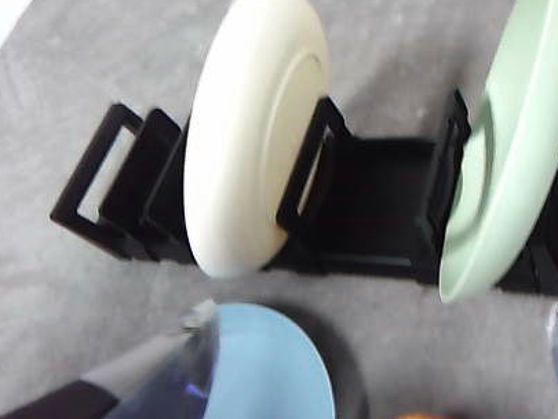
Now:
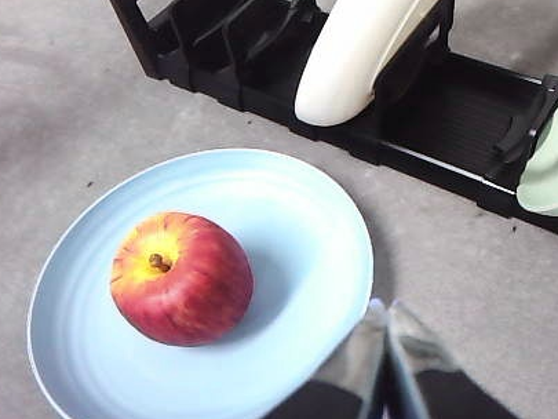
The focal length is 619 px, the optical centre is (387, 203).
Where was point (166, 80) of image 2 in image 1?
[134, 259]
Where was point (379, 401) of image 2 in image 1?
on the gripper
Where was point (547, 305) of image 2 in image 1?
[505, 366]
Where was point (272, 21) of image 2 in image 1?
hidden
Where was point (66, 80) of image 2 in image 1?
[59, 290]
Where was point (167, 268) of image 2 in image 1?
out of view
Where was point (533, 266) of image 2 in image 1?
[484, 329]
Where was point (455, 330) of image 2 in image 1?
out of view
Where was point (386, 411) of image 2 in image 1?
on the gripper
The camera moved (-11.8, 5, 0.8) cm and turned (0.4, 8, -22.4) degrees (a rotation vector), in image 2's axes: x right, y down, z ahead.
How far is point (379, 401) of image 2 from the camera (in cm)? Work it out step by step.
In image 1: it moves with the camera, so can't triangulate
Depth by eye: about 10.9 cm
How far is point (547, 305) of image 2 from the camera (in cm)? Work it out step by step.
In image 1: (505, 366)
Lens distortion: small
Without the rotation = (505, 366) rotated by (-0.4, -8, 22.4) degrees = (349, 385)
Shift in x = 349 - 547 = -198 px
Pixels from centre = 349 - 387 = -38 px
Depth = (focal length * move right - pixels from centre * move ahead) / shift = (619 * (-11.8) - (-38) * 0.8) / (-198) = (-7304.2 - (-30.4)) / (-198) = -7273.8 / (-198) = 36.7 cm
